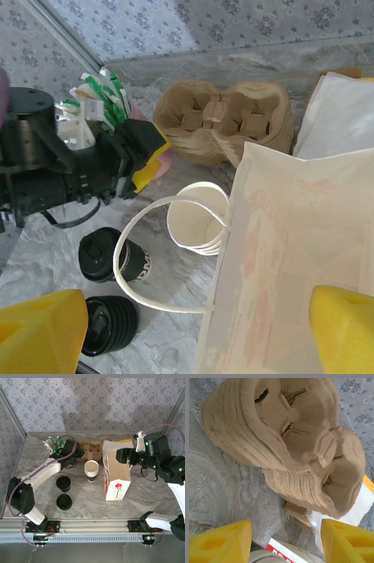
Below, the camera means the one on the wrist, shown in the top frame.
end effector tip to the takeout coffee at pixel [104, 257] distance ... 16.1 in
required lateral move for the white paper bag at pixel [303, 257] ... right
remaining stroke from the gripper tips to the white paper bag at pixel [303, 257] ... 11.9 in
